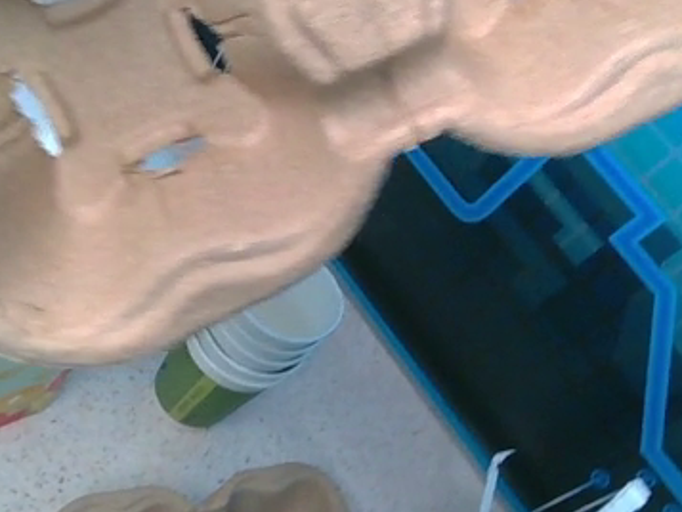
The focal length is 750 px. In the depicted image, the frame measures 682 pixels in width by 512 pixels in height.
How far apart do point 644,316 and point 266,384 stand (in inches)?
13.32

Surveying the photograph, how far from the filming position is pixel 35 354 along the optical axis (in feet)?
0.525

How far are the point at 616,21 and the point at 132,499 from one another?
39.0cm

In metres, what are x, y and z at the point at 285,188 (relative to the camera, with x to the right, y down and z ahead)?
(-0.013, -0.015, 0.168)

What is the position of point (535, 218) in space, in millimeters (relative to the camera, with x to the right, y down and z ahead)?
(178, -34, 690)

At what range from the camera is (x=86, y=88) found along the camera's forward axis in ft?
0.562

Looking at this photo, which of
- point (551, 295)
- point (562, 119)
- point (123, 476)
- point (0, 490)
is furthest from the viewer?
point (551, 295)

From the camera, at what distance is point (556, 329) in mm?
704

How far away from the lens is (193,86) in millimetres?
176

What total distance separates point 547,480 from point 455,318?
0.185m

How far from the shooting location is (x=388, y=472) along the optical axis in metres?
0.691

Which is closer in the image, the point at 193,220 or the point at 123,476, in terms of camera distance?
the point at 193,220

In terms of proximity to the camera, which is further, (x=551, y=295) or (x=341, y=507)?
(x=551, y=295)

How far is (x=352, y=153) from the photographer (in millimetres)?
160

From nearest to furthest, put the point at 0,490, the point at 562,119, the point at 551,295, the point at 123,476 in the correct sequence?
the point at 562,119
the point at 0,490
the point at 123,476
the point at 551,295

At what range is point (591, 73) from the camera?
0.544 feet

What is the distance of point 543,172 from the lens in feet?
2.211

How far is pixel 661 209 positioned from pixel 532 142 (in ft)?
1.664

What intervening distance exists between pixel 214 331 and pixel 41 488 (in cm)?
16.5

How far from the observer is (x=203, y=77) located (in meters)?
0.176

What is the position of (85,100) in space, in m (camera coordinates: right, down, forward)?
(-0.060, -0.036, 0.172)

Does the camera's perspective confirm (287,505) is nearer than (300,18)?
No

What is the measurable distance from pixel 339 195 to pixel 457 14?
0.183 feet
